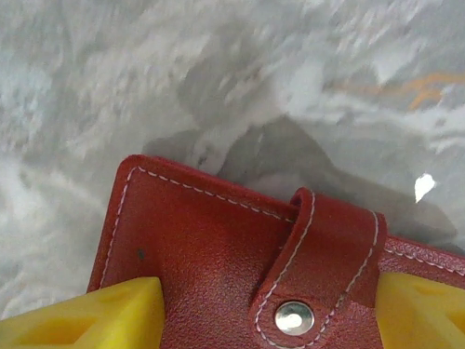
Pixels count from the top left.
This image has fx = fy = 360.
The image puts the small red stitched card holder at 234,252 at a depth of 9 centimeters.
